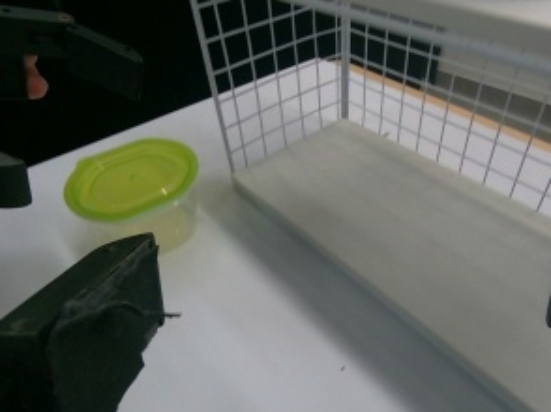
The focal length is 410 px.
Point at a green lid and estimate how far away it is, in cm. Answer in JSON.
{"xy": [130, 180], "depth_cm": 32.6}
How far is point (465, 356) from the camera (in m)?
0.248
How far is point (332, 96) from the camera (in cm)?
52.8
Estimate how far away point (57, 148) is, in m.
0.692
